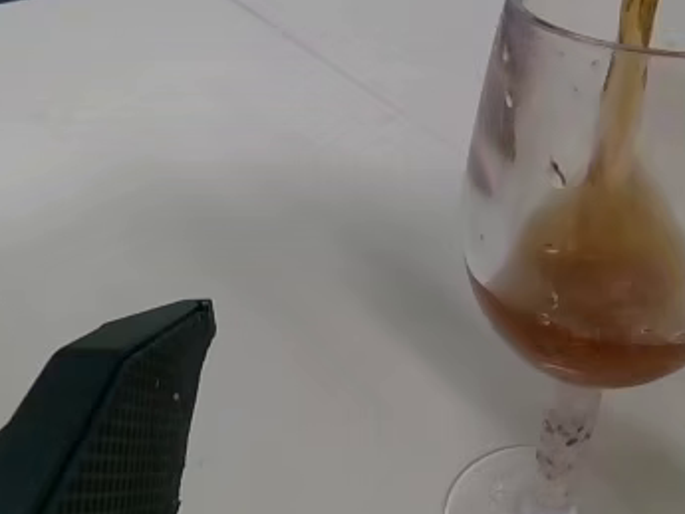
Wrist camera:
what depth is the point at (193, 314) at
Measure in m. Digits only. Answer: 0.099
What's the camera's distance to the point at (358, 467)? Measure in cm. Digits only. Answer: 28.7
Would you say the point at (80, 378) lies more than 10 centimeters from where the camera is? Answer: no
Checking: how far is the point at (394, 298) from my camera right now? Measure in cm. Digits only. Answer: 35.8
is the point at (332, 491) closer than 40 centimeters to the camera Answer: yes
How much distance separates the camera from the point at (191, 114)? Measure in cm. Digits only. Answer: 50.8
